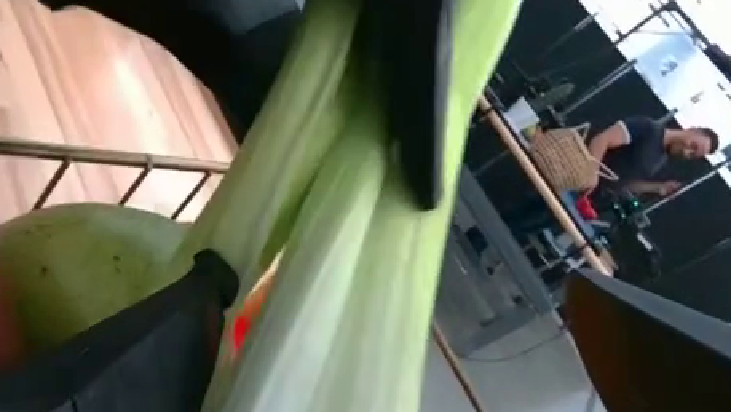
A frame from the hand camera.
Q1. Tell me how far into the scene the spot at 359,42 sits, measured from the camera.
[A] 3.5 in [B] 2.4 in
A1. A

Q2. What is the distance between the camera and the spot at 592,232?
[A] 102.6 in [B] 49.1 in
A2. A

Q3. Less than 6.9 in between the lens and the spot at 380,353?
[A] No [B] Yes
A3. B

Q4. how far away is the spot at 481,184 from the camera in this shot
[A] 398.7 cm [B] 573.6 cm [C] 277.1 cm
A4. C

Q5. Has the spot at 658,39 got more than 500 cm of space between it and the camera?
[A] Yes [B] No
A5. B

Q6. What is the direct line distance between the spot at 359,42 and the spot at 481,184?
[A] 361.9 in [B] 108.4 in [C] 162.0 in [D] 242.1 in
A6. B

